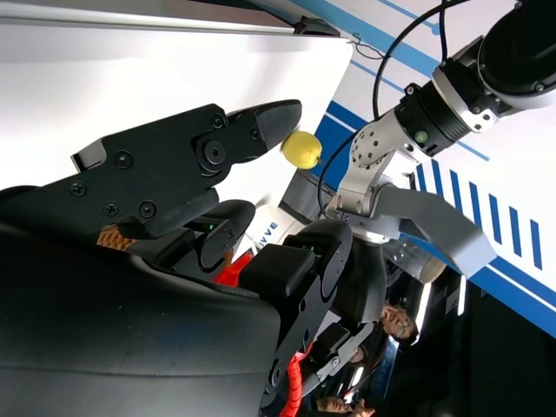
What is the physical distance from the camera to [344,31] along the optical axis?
1.083 metres

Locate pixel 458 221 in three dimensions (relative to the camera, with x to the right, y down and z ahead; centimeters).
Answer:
(13.7, 0.8, 26.4)

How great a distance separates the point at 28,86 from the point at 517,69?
1.167ft

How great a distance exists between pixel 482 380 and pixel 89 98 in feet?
13.082

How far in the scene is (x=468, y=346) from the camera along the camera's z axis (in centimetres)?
362.7

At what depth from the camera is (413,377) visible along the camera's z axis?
12.732 ft

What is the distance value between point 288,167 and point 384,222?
1.223 feet

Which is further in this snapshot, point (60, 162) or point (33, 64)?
point (60, 162)

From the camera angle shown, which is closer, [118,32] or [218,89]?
[118,32]

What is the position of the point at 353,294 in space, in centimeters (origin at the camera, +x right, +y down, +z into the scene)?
(7.4, 8.6, 35.1)

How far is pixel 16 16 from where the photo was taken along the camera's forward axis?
0.159m

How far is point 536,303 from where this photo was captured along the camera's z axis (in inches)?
42.96

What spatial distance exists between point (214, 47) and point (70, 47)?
0.412 feet

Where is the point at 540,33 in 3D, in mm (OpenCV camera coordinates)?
(211, -144, 274)

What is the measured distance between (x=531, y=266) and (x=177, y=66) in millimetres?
1215

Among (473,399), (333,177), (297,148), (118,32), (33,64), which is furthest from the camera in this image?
(473,399)

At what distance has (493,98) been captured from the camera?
32.0 centimetres

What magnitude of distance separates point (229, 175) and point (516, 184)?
0.932 metres

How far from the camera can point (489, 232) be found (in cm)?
108.8

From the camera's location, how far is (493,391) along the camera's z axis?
3045 mm

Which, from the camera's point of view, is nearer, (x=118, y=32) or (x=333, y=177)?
(x=118, y=32)

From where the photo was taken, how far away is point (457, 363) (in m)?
3.567

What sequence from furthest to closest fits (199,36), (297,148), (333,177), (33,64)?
(333,177) → (297,148) → (199,36) → (33,64)
